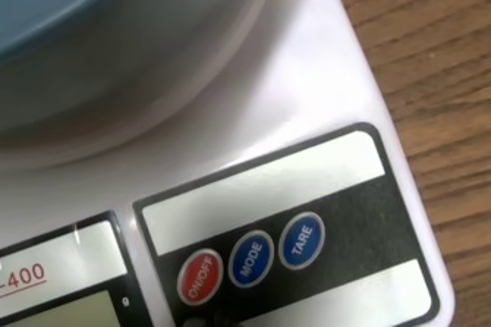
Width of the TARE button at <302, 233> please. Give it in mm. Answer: It measures about 12 mm.
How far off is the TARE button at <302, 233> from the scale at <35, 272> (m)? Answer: Roughly 0.071 m in a straight line.
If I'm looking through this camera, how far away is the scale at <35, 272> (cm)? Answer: Approximately 12.6 cm.
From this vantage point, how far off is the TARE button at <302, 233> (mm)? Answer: About 126 mm from the camera.
